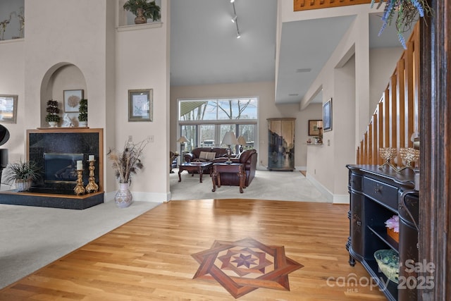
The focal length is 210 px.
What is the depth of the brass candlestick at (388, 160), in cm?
165.5
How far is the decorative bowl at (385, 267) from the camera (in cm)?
137.5
